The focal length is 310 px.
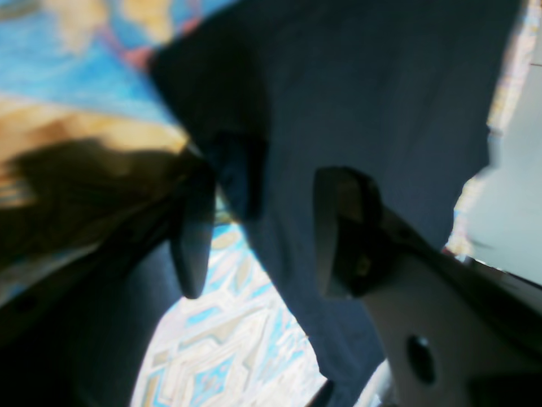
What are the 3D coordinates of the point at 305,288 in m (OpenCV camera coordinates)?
(0.024, 0.058, 0.211)

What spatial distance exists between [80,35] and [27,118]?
23 millimetres

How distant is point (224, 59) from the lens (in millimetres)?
102

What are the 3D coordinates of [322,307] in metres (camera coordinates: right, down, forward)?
(0.041, 0.083, 0.243)

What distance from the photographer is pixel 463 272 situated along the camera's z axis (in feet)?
0.203

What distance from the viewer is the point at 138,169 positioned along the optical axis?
0.095 metres

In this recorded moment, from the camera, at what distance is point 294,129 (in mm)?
138

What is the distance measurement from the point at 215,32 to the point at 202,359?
0.148 metres

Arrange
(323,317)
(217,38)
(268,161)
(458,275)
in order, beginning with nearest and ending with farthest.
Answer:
(458,275) → (217,38) → (268,161) → (323,317)

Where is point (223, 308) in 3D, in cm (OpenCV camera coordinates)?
(-2.4, 5.3, 15.4)

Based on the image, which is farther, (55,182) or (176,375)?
(176,375)

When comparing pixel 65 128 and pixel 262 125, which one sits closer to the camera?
pixel 65 128

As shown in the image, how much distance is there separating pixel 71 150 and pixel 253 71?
0.216 feet

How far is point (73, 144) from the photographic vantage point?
80 mm

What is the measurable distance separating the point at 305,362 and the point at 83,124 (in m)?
0.273

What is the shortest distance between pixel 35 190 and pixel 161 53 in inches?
1.93

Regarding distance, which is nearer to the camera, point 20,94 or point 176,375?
point 20,94

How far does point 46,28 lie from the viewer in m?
0.067

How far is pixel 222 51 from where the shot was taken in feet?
0.330

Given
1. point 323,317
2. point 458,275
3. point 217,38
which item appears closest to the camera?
point 458,275

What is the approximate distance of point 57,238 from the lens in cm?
8.5

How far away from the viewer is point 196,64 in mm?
96
